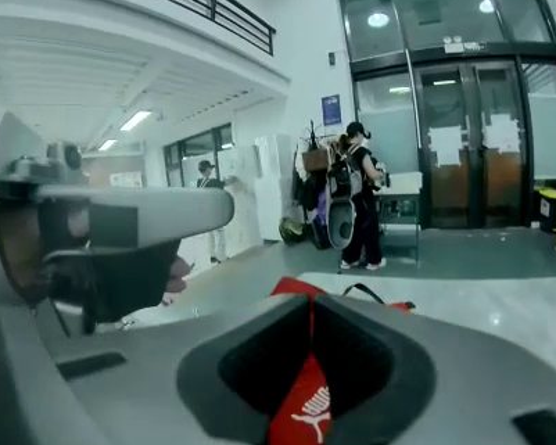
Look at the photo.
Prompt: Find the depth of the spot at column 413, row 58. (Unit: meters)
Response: 2.04m.

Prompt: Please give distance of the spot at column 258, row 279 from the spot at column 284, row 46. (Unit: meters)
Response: 3.63m.

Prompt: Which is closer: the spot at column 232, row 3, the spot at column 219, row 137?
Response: The spot at column 232, row 3.

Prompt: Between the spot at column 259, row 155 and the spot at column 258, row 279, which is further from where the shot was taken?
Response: The spot at column 259, row 155.

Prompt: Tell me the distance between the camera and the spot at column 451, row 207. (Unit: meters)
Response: 2.41m.

